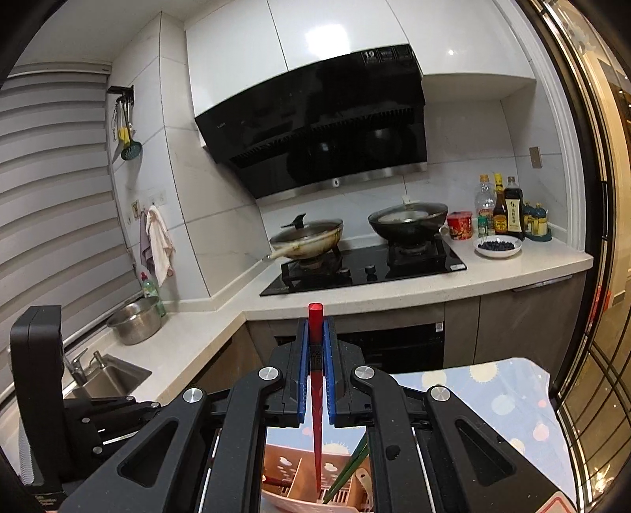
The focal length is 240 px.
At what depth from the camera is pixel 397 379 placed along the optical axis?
44.1 cm

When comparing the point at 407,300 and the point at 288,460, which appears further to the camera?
the point at 407,300

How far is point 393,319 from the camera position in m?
0.71

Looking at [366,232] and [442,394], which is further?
[366,232]

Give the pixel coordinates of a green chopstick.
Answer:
(347, 478)

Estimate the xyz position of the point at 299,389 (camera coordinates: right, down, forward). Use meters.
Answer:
(-0.006, 0.041, 0.073)

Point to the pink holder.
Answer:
(290, 480)

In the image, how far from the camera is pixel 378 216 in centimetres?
91.3

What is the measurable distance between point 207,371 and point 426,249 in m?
0.88

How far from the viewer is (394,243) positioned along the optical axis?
36.47 inches

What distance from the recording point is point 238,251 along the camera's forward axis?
3.625 ft

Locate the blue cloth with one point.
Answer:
(509, 399)

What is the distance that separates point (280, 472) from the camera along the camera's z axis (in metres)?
0.25

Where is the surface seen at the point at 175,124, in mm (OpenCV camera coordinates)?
(-568, -565, 739)

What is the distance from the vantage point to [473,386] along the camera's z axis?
35.7 centimetres

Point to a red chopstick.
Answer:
(316,399)

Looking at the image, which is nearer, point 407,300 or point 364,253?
point 407,300

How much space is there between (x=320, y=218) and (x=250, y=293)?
54.6 cm

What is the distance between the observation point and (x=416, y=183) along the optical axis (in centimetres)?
107.9

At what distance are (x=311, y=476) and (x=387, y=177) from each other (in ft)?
3.86

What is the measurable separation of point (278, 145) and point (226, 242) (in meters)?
0.48
